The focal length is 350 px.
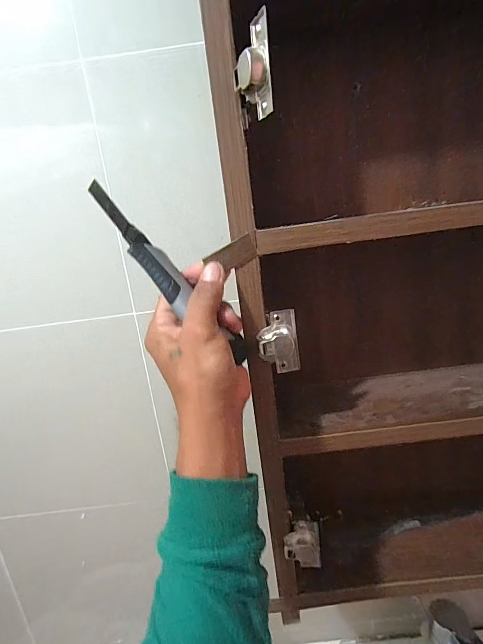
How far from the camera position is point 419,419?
0.370 meters

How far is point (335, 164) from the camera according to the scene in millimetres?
415

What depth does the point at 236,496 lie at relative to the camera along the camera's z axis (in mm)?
259

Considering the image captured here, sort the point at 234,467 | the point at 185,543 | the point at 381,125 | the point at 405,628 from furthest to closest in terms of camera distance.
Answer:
the point at 405,628 → the point at 381,125 → the point at 234,467 → the point at 185,543

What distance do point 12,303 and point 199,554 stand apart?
38.02 inches

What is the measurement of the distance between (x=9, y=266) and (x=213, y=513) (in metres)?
0.957

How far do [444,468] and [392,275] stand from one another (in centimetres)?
28.5

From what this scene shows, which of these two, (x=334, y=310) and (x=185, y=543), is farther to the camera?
(x=334, y=310)

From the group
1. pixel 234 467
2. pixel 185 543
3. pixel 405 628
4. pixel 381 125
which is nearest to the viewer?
pixel 185 543

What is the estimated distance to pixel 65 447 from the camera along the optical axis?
66.9 centimetres

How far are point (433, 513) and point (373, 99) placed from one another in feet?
1.742

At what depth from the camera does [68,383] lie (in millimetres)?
685

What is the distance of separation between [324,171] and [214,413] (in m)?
0.315

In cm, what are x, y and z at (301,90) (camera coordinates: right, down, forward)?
(6.5, -25.2, 38.2)

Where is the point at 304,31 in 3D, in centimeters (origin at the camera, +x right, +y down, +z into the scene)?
(6.3, -29.0, 35.1)

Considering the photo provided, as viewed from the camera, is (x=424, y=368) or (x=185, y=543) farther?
(x=424, y=368)

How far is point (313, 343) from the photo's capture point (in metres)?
0.461

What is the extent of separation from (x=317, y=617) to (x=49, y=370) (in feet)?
2.190

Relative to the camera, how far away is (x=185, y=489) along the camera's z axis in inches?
9.99

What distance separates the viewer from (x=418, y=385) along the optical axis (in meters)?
0.437

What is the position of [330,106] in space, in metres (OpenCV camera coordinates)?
(0.099, -0.239, 0.389)

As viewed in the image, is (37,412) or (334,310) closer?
(334,310)

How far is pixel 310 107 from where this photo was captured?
0.390 meters
